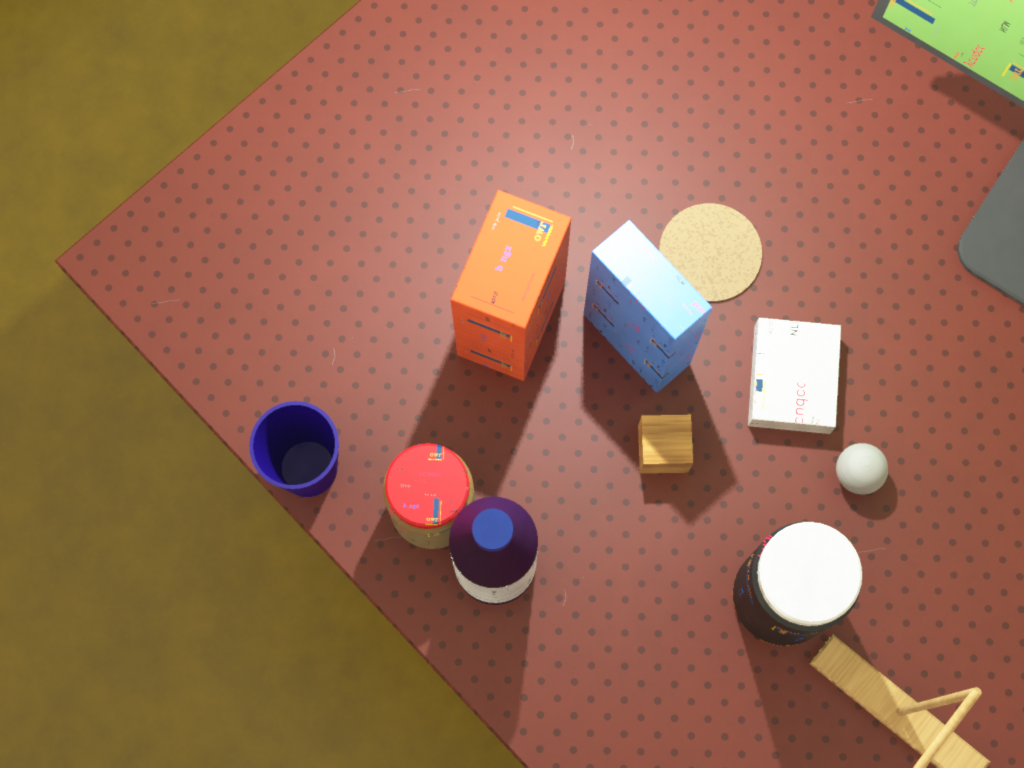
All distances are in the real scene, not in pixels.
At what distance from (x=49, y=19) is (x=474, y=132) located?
109.6 cm

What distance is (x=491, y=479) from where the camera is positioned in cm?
143.9

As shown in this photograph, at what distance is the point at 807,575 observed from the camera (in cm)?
127.4

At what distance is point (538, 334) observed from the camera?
4.680ft

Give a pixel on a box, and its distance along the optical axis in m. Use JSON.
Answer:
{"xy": [794, 376], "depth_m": 1.432}

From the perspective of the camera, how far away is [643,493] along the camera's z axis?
4.712ft

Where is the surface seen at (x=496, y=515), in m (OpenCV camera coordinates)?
(-0.011, 0.097, 1.245)

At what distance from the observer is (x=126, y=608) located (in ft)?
7.139

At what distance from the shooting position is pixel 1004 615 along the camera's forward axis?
141.1 centimetres

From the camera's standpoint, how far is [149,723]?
2.141 metres

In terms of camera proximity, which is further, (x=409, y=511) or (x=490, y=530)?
(x=409, y=511)

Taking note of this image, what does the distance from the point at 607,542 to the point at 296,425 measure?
0.278 metres

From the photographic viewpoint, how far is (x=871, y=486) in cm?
140.3

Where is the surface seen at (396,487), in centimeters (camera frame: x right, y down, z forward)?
(-9.1, 8.1, 133.1)

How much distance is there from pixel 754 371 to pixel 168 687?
3.401ft

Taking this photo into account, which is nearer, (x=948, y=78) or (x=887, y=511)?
(x=887, y=511)

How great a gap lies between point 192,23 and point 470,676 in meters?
1.296

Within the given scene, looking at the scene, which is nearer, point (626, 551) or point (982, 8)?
point (982, 8)
